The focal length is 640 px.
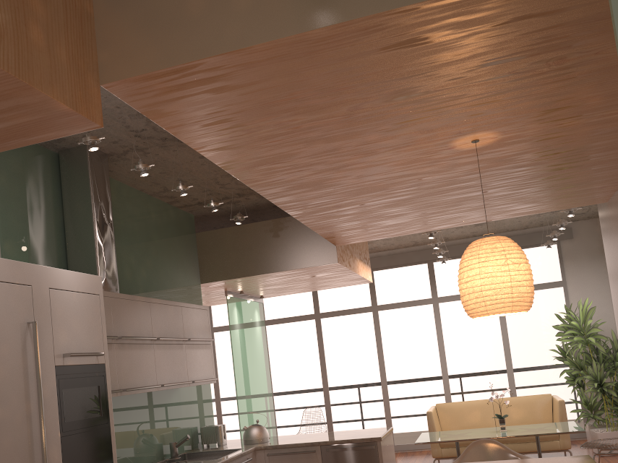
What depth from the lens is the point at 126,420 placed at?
5078mm

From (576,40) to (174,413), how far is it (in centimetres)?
465

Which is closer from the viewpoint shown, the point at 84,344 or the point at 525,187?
the point at 84,344

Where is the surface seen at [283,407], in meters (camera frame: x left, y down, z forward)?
(0.45, 3.09, 10.97)

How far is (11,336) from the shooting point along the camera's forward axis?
303 centimetres

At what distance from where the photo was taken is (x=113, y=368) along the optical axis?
4374mm

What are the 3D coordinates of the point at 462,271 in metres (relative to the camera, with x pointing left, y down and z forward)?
(-0.87, 0.23, 3.65)

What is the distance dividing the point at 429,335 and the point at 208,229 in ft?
14.9

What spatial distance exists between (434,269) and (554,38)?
8.20 metres

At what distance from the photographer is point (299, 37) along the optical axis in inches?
96.4

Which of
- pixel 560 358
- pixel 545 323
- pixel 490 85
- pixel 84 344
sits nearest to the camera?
pixel 490 85

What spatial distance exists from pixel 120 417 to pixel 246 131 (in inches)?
114

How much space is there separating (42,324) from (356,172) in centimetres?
212

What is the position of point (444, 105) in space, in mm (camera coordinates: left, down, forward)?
(-664, -615, 3253)

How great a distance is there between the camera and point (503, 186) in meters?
5.01

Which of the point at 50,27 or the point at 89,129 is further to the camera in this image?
the point at 89,129

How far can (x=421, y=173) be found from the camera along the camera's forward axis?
4392 mm

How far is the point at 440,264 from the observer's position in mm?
10708

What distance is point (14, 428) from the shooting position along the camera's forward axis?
2.91m

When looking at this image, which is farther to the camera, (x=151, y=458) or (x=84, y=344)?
(x=151, y=458)

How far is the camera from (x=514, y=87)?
124 inches

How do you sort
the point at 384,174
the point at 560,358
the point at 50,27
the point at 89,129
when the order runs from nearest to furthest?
the point at 50,27 → the point at 89,129 → the point at 384,174 → the point at 560,358

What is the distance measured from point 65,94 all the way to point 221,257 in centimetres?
468
